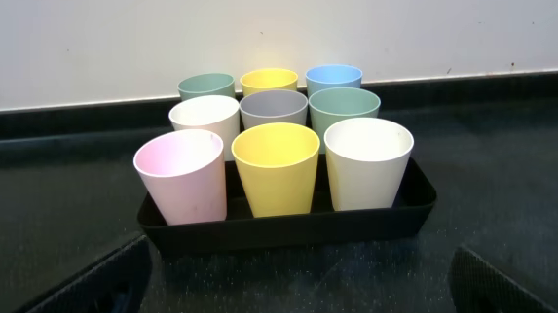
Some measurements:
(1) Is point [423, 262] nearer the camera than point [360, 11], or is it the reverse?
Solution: Point [423, 262].
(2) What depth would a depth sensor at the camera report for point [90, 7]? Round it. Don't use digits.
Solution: Forty-two centimetres.
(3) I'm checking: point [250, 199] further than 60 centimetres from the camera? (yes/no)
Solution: No.
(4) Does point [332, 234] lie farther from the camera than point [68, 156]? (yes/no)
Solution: No.
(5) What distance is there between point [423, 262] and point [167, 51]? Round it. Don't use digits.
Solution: Forty-one centimetres.
